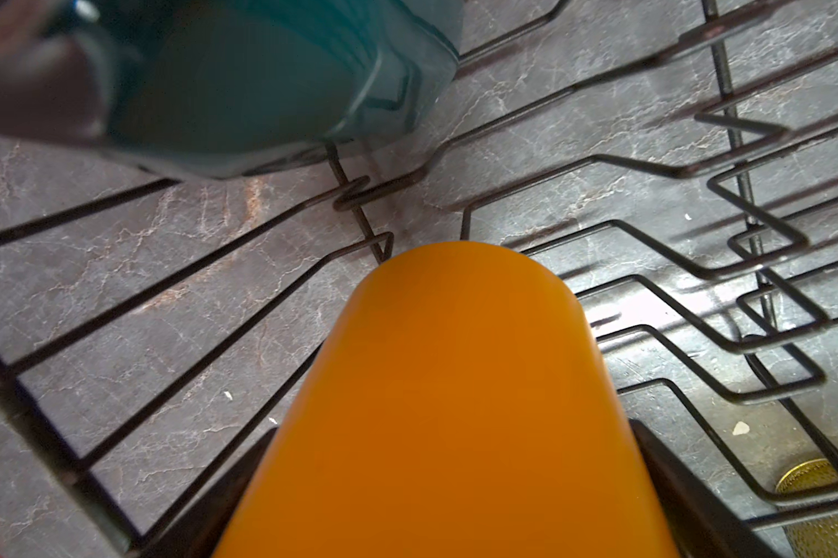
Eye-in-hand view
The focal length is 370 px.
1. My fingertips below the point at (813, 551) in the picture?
no
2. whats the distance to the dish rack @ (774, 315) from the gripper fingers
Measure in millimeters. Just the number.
182
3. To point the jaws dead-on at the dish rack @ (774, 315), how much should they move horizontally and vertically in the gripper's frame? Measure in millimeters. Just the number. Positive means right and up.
(159, -30)
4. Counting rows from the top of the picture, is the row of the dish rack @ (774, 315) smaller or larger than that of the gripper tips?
smaller
